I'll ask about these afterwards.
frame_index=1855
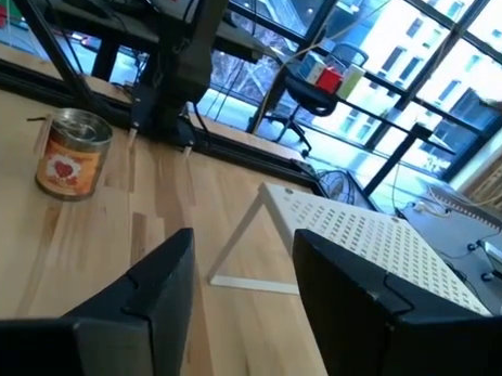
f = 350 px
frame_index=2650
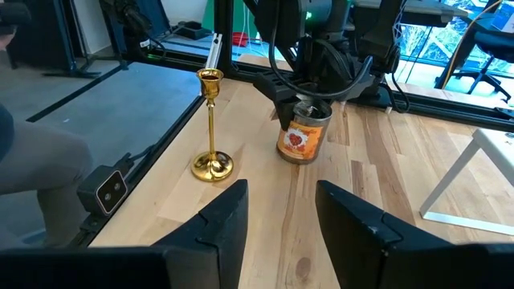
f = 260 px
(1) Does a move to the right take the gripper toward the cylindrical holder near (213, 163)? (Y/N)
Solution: N
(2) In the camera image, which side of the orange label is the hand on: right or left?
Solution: left
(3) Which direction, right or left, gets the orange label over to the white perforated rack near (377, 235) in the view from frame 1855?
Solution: right
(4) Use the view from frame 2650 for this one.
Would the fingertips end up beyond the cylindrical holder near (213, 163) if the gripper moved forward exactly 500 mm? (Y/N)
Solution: Y
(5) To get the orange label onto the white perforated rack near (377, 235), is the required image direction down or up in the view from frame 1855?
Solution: down
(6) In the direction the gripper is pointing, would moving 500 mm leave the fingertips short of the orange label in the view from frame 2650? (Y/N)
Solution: N
